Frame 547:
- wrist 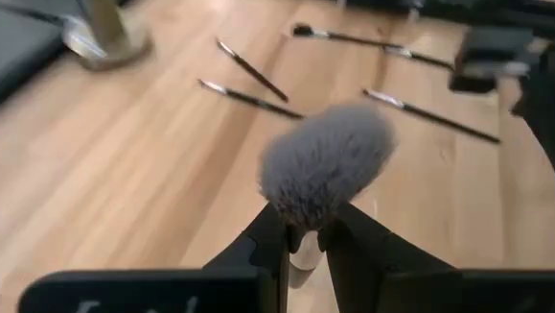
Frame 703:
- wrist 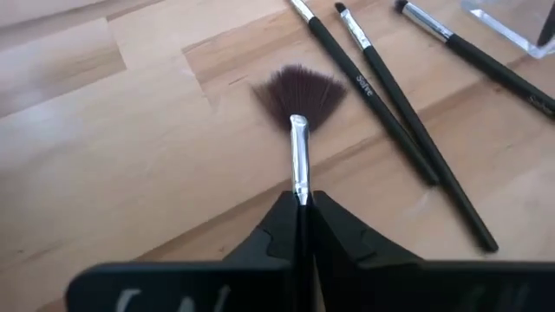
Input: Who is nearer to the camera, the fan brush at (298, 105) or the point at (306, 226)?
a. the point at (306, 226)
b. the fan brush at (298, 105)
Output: a
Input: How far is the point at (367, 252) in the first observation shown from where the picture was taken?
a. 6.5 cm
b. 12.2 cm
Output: a
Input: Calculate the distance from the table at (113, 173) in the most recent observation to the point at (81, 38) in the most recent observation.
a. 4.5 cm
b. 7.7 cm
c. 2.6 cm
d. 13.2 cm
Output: b
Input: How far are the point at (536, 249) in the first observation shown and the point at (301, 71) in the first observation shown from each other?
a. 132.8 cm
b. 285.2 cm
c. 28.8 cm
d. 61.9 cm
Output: c
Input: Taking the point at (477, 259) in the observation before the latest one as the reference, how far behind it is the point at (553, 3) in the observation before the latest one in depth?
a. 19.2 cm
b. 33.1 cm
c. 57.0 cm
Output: a
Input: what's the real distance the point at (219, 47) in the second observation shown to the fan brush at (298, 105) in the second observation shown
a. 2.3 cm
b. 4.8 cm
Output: b
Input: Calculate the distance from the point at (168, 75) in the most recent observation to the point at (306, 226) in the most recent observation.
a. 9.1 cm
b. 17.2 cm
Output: a
